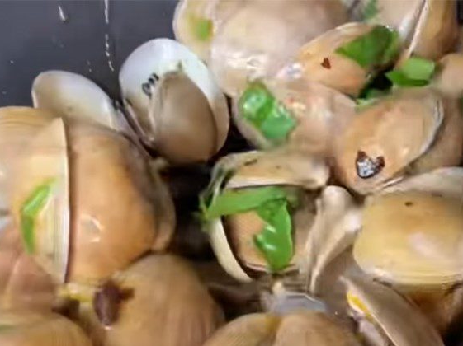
> Along the viewing direction, how far away is the green herb piece near [247, 200], in cm?
36.8 centimetres
> Taking the clam near [88, 198] as the closer one, how much farther is point [98, 101], in cm?
6.1 centimetres
> Quick one: depth of point [217, 289], in cm?
38.0 centimetres
